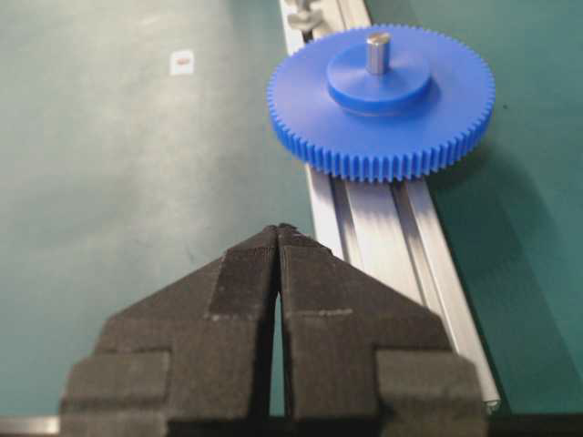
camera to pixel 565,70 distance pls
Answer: 397 millimeters.
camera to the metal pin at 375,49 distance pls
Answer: 301 millimeters.
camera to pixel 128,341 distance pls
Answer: 86 millimeters.
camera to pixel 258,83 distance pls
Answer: 426 millimeters.
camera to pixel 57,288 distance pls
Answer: 324 millimeters.
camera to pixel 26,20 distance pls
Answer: 527 millimeters.
